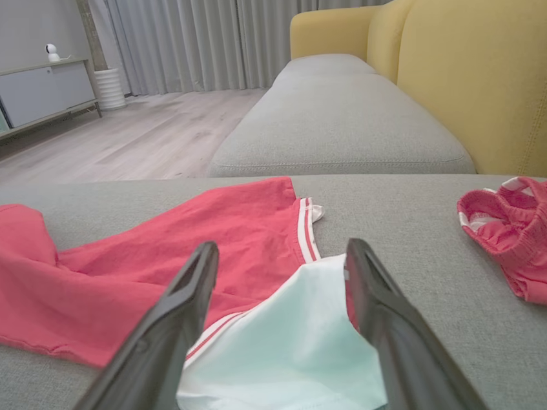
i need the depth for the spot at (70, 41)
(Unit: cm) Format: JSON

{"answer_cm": 299.3}

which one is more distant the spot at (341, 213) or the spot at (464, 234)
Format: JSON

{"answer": "spot at (341, 213)"}

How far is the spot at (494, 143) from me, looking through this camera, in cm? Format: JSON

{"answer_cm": 58.0}

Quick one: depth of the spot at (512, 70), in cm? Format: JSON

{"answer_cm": 53.3}

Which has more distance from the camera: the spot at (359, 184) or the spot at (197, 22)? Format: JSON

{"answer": "spot at (197, 22)"}

